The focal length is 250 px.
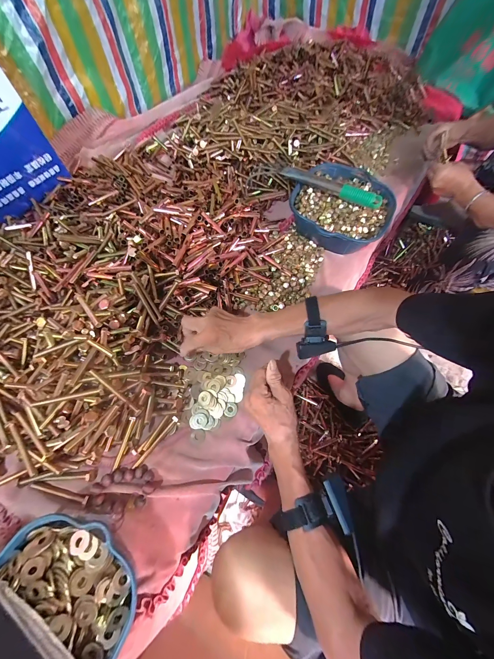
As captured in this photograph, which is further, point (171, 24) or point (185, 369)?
point (171, 24)

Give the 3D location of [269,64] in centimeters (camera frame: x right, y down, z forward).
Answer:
(8.5, -100.5, 94.0)

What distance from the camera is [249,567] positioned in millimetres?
316

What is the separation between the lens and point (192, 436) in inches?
17.01

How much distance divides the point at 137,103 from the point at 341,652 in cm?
141.4

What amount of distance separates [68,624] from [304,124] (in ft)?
3.996

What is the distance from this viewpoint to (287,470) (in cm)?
36.7

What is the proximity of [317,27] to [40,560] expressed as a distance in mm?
1927

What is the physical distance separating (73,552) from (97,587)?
0.054 meters

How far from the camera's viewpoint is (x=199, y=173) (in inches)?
27.14

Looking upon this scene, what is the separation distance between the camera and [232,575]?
31.7 cm

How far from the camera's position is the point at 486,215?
0.620 meters

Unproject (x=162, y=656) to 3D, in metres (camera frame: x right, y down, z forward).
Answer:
(-0.151, 0.585, 0.444)

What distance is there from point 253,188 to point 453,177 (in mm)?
531

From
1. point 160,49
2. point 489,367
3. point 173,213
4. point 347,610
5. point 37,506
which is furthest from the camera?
point 160,49

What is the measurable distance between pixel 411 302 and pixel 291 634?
446 millimetres

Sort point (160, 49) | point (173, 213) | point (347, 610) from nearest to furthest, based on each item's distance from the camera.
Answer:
1. point (347, 610)
2. point (173, 213)
3. point (160, 49)

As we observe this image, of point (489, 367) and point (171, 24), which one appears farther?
point (171, 24)

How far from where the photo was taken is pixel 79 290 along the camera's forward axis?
1.701 ft

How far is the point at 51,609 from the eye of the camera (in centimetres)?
29.5

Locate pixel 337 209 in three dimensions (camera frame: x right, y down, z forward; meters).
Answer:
(0.207, -0.273, 0.565)

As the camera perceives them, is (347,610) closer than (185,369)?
Yes

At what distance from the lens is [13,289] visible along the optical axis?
0.568 meters
